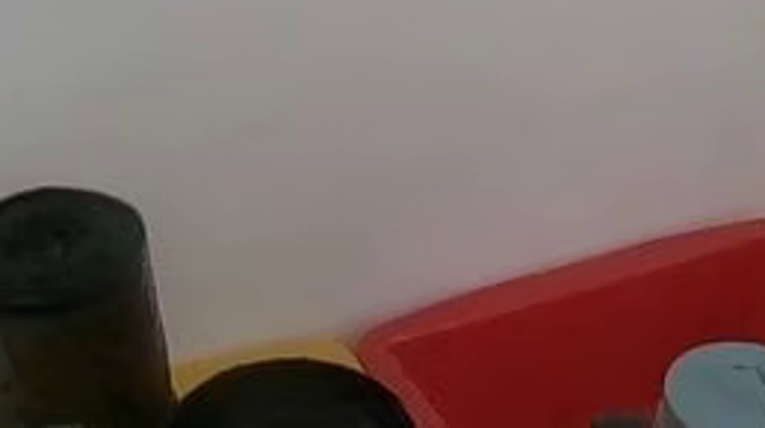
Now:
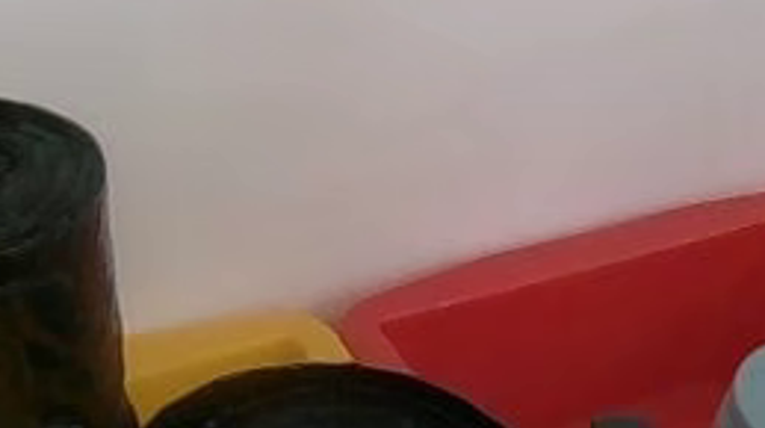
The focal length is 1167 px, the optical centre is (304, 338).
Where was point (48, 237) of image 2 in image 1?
[106, 280]
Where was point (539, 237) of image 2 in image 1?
[527, 270]
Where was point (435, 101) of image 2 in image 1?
[423, 166]
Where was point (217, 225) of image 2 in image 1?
[254, 271]
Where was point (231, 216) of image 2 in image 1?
[265, 264]
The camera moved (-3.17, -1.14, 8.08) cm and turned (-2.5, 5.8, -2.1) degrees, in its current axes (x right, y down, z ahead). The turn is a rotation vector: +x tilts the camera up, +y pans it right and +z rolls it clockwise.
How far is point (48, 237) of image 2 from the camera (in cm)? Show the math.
Same point in image 1: (106, 280)
Lens distortion: small
Corrected for the turn = (106, 280) rotated by (2.5, -5.8, 2.1) degrees = (-16, 217)
Disparity in x = -16 − 48 = -64 px
Pixels from centre = -16 − 304 = -320 px
Depth = (focal length × move right − pixels from centre × move ahead) ÷ disparity = (1167 × (-3.17) − (-320) × 8.08) ÷ (-64) = (-3699.39 − (-2585.6)) ÷ (-64) = -1113.79 ÷ (-64) = 17.4 cm
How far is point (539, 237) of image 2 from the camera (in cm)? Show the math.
Same point in image 1: (527, 270)
Lens distortion: small
Corrected for the turn = (527, 270) rotated by (2.5, -5.8, 2.1) degrees = (410, 226)
Disparity in x = 410 − 539 = -129 px
Pixels from centre = 410 − 304 = 106 px
Depth = (focal length × move right − pixels from centre × move ahead) ÷ disparity = (1167 × (-3.17) − 106 × 8.08) ÷ (-129) = (-3699.39 − 856.48) ÷ (-129) = -4555.87 ÷ (-129) = 35.3 cm
